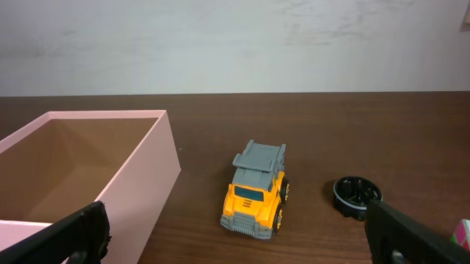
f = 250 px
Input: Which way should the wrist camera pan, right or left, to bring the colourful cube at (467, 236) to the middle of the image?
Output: right
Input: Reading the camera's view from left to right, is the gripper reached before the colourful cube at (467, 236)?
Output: yes
